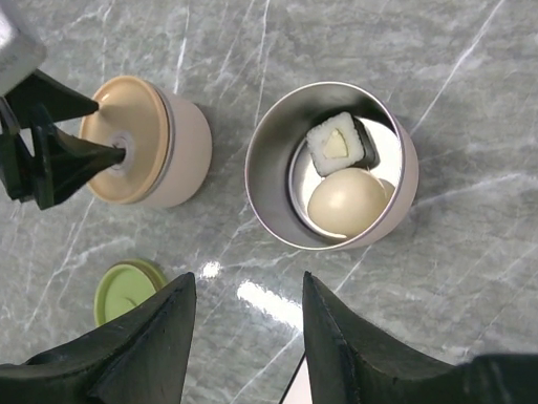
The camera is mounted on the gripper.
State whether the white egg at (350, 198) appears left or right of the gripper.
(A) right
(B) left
(A)
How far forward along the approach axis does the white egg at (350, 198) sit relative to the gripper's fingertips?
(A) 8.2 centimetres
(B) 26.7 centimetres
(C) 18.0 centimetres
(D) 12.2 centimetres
(D)
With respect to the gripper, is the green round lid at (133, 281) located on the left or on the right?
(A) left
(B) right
(A)
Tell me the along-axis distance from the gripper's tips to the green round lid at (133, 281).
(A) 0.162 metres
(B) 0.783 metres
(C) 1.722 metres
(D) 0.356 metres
(A)
